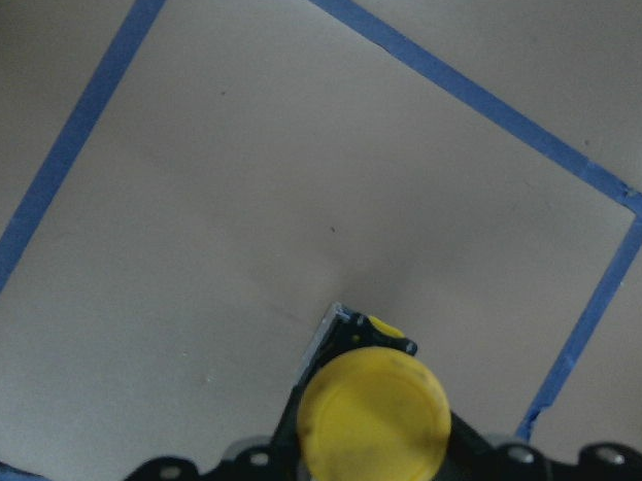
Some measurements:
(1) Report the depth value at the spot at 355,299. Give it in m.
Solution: 0.214 m
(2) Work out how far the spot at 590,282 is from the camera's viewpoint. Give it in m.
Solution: 0.226 m
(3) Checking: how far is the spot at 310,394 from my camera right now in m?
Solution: 0.130 m
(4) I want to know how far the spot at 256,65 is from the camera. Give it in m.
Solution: 0.204 m
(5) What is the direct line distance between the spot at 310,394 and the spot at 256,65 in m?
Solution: 0.140 m
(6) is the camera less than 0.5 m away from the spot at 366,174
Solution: yes
